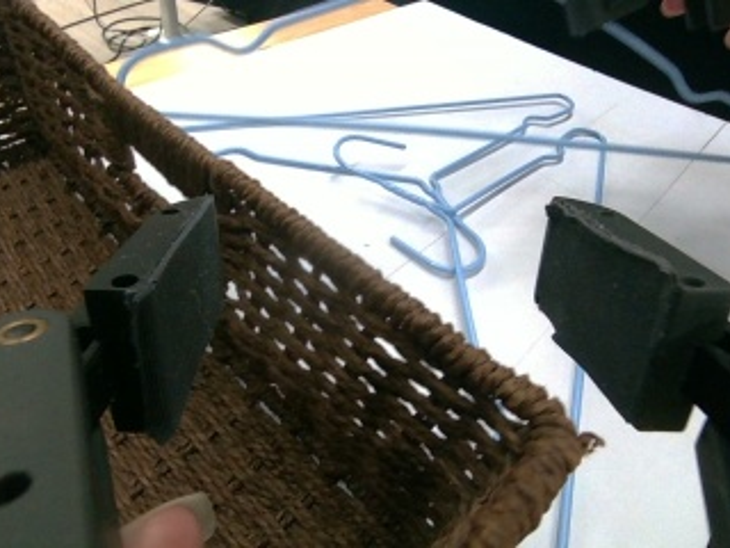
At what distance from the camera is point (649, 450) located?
251 mm

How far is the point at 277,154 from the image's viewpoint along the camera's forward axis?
38.6 centimetres

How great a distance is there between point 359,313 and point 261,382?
0.11 m

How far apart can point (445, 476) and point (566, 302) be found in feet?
0.26

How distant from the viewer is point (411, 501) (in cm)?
18.3

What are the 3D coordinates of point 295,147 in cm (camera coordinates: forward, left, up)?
(39.6, 5.6, 10.2)

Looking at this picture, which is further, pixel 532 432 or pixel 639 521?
pixel 639 521

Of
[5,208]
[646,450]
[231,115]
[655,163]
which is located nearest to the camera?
[646,450]

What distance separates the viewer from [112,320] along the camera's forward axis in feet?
0.24

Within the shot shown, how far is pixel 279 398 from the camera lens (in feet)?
0.78

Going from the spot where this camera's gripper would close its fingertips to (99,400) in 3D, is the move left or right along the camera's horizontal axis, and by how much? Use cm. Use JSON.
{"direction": "left", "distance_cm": 4.2}

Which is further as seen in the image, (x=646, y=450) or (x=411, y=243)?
(x=411, y=243)

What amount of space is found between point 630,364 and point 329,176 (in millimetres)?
311

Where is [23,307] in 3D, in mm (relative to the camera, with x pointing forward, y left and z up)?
(255, 181, -18)

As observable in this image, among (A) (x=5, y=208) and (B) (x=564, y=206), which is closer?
(B) (x=564, y=206)

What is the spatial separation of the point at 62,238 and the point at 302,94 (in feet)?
0.82

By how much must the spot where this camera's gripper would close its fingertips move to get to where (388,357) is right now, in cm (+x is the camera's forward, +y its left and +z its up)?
(4.6, -0.6, -3.0)

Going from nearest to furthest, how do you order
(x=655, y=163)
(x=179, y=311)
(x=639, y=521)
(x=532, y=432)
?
(x=179, y=311) < (x=532, y=432) < (x=639, y=521) < (x=655, y=163)

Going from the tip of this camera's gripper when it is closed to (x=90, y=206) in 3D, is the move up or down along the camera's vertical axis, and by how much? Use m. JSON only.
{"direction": "up", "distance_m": 0.039}

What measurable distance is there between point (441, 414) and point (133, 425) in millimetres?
91

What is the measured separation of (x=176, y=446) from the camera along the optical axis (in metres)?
0.22

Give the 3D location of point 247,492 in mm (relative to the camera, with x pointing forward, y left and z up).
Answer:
(208, 50, -93)

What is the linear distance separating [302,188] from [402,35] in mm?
322

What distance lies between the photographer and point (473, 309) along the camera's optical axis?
11.83 inches

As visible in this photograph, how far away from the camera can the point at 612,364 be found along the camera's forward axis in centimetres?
9.1

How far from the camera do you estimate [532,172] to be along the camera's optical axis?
412 millimetres

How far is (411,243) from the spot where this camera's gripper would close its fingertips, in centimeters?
22.8
